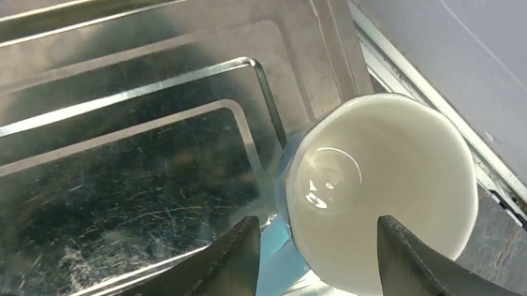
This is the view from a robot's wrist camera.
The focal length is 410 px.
Prompt: Which way is the light blue cup at pixel <377, 190>, left or right of the gripper jaws?
Response: right

Prompt: State the distance between the gripper fingertips and the metal tray at pixel <96, 167>. Use inches. Just the number.
Response: 6.5

Prompt: how far do I still have to push forward to be even with the light blue cup at pixel <377, 190>
Use inches. Just the number.
Response: 1.6

